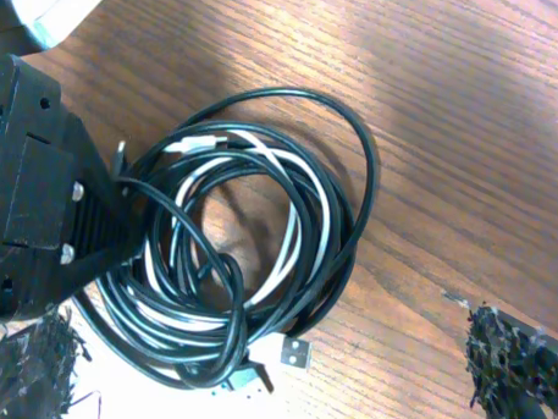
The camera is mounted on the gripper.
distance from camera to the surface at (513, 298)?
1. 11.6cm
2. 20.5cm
2
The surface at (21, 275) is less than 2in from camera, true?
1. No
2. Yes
1
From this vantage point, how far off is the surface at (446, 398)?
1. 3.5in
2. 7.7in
2
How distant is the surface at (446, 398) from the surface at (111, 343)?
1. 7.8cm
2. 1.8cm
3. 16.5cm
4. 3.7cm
3
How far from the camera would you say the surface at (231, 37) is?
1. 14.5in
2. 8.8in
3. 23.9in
2
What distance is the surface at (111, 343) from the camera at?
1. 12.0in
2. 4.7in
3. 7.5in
3
